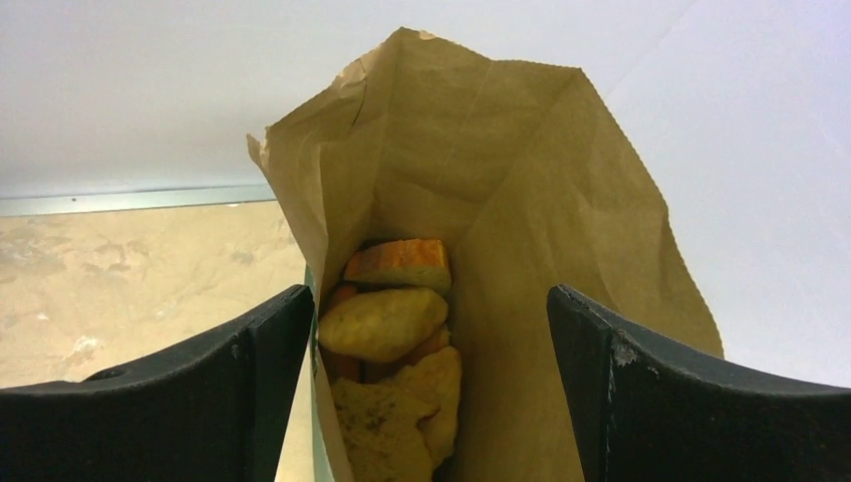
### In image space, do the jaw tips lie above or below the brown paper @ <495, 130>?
below

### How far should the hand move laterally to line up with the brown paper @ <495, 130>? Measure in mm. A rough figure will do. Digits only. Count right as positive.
35

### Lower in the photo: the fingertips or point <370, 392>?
point <370, 392>

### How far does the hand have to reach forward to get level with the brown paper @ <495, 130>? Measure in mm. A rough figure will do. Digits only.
113

